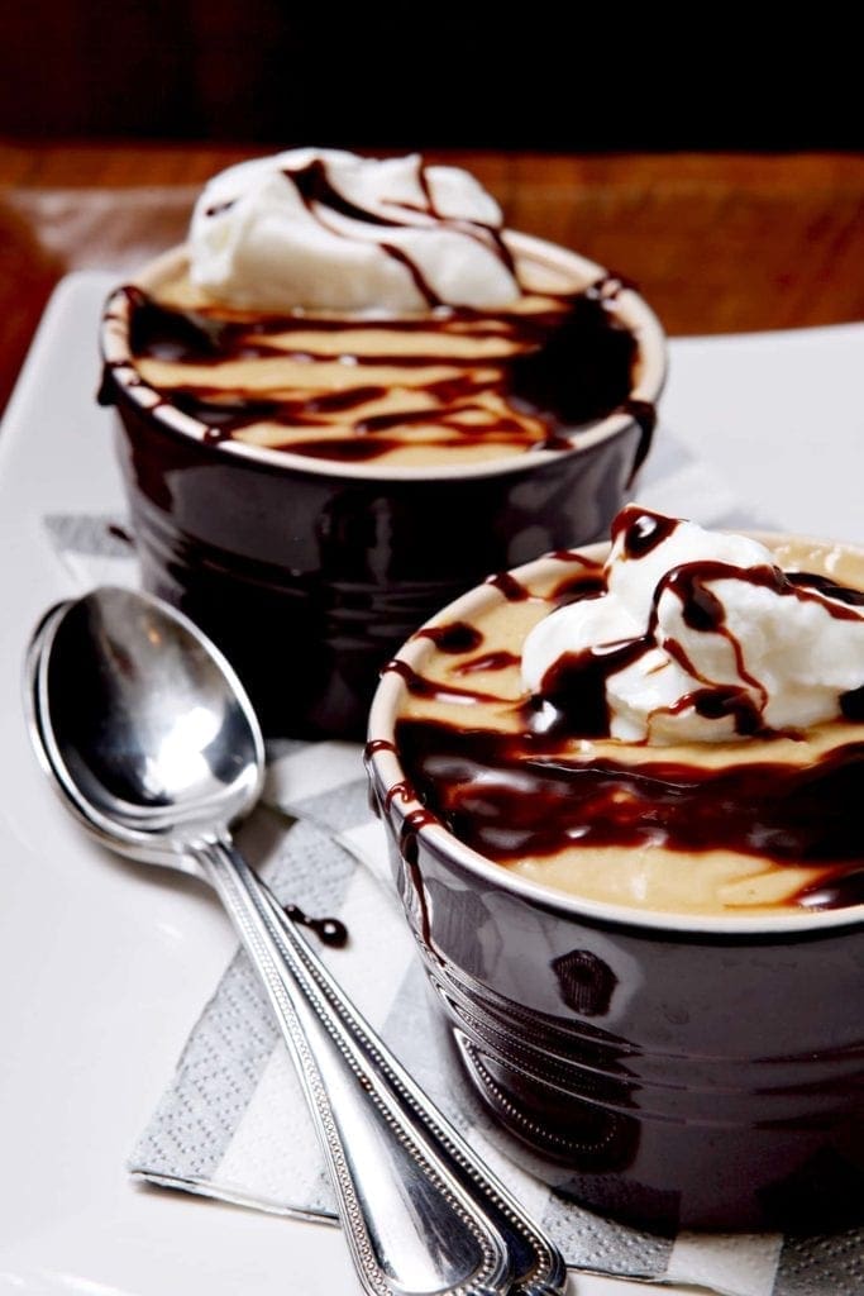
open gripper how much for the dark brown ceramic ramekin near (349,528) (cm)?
8.4 cm

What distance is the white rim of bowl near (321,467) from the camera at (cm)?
40.6 cm

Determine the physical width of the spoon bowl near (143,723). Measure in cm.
3.3 cm

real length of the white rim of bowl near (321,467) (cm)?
9.3 cm

